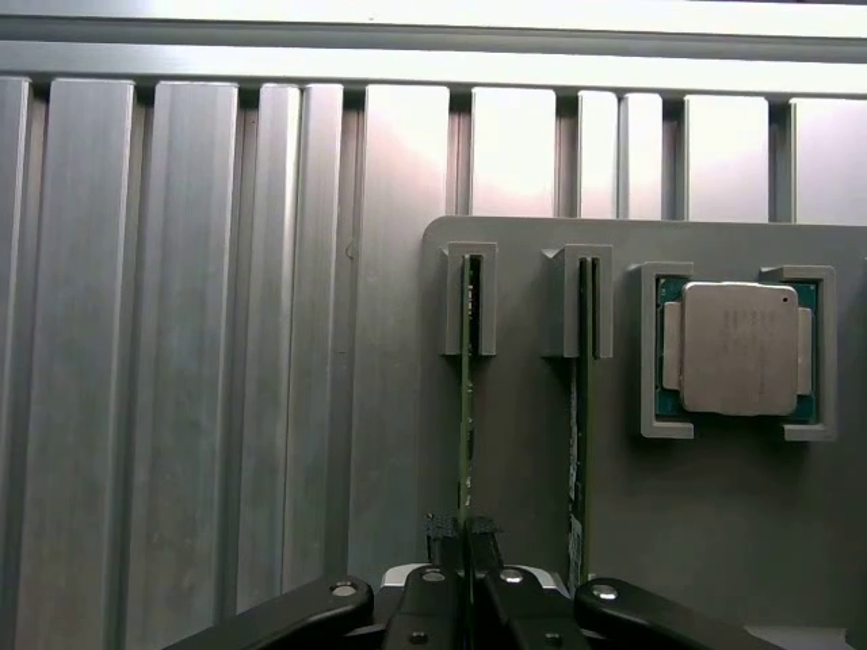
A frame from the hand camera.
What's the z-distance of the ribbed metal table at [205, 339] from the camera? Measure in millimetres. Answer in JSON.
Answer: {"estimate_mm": 192}
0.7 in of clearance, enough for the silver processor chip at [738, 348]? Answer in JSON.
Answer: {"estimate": false}
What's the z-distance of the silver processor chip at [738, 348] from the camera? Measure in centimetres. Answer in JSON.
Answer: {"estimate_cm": 17.1}
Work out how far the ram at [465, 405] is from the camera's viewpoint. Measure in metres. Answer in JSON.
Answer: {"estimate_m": 0.172}
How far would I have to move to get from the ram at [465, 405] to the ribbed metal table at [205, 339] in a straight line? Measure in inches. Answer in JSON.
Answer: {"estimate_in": 3.8}
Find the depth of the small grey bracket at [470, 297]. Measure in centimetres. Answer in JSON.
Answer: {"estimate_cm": 16.7}
